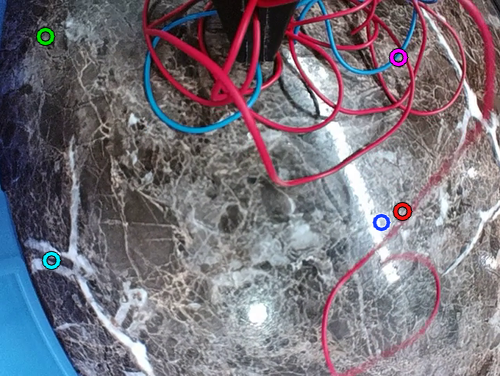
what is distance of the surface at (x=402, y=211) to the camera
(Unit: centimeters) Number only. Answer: 10.9
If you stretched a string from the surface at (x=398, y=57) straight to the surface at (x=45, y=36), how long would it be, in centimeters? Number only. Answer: 16.5
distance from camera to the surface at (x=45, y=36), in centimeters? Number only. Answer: 8.1
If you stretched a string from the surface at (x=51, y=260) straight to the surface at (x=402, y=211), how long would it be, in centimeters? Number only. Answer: 15.3
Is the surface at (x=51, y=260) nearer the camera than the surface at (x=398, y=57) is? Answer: yes
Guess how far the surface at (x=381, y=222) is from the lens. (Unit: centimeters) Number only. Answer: 10.7
